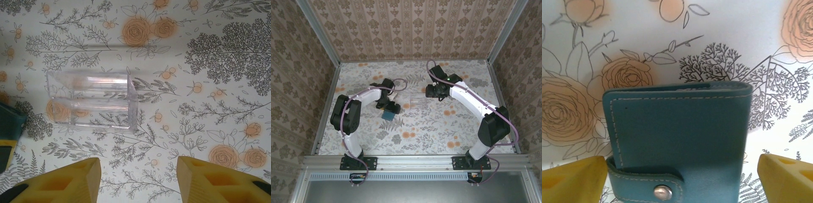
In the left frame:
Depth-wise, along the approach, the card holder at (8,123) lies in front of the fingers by six inches.
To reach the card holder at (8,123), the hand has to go left.
